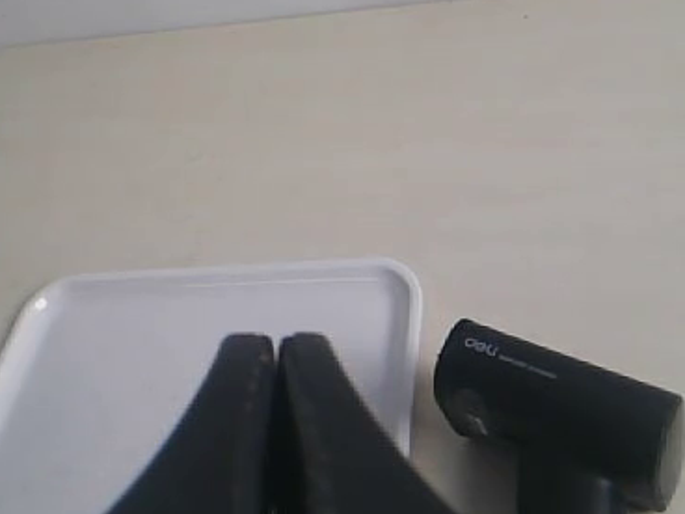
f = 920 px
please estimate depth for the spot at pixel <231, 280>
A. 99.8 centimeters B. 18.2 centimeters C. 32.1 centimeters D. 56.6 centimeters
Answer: D
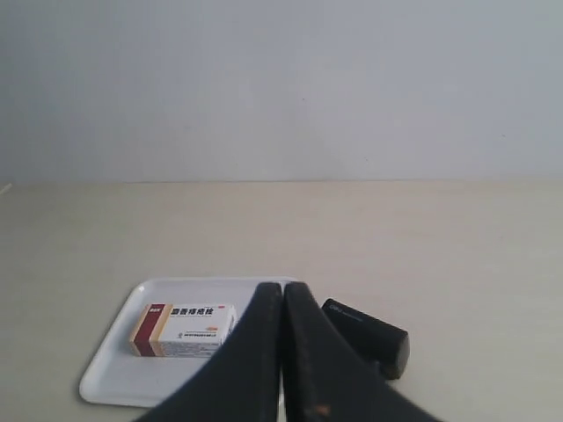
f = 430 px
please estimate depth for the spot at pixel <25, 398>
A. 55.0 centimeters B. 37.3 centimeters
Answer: A
